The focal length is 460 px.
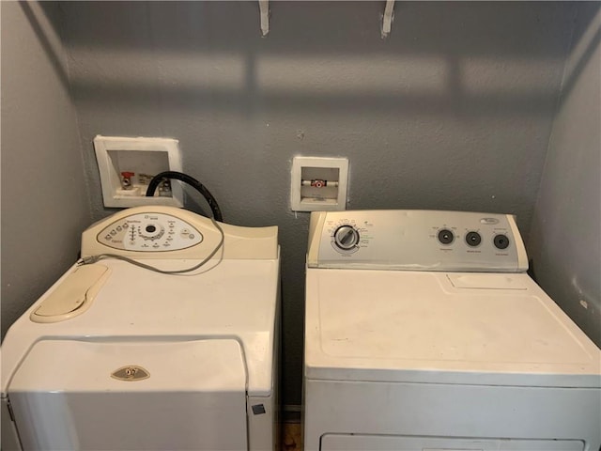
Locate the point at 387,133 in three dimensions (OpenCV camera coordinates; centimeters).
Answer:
(23, -25, 125)

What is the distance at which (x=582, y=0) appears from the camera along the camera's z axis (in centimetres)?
111

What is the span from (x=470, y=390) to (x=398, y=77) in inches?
30.8

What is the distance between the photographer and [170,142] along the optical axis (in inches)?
49.4

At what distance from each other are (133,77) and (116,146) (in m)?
0.19

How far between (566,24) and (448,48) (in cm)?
29

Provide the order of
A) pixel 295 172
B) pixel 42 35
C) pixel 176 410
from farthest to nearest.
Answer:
1. pixel 295 172
2. pixel 42 35
3. pixel 176 410

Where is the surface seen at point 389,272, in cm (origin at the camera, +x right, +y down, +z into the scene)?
(21, 11, 112)

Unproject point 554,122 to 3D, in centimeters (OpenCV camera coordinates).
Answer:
(67, -27, 123)

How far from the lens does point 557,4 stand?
44.5 inches

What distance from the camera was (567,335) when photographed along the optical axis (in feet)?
2.89

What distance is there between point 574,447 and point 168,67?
3.98 ft

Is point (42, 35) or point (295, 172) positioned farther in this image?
point (295, 172)

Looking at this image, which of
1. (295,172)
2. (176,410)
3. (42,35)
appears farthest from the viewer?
(295,172)

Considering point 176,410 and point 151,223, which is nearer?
point 176,410

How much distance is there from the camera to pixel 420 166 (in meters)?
1.29

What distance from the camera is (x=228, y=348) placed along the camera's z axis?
84 cm

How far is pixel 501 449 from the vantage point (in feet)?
2.72

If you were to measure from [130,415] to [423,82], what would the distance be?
3.33 feet

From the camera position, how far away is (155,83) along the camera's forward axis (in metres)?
1.21

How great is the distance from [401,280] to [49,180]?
2.84 feet

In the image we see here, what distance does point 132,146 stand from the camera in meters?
1.25
